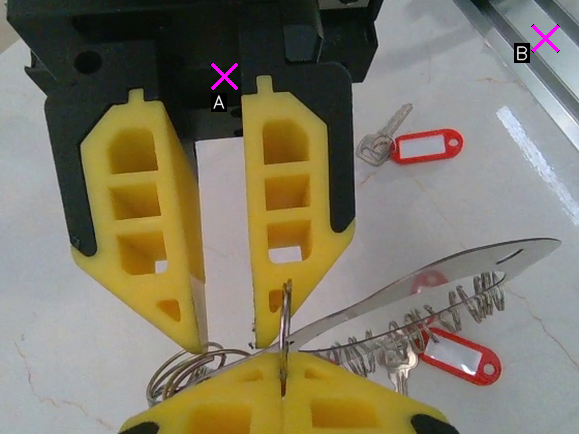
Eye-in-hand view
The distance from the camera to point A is 114 millimeters.
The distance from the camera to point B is 279 millimeters.
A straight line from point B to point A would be 265 millimeters long.
